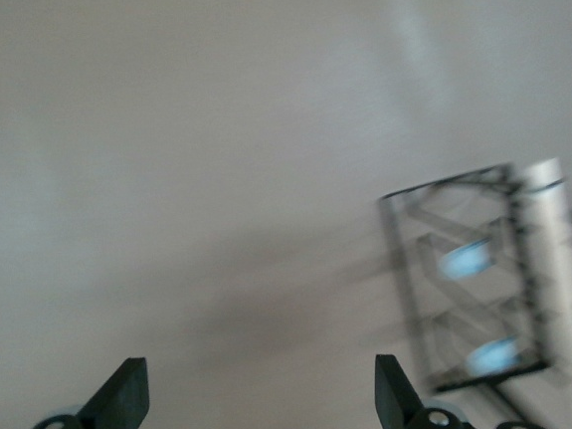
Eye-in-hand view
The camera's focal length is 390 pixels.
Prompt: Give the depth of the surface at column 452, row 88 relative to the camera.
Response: 396 millimetres

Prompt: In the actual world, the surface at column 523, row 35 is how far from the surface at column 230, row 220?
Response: 357 millimetres

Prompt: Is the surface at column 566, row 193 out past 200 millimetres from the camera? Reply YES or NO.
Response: YES

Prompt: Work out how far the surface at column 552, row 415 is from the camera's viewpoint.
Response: 423 millimetres

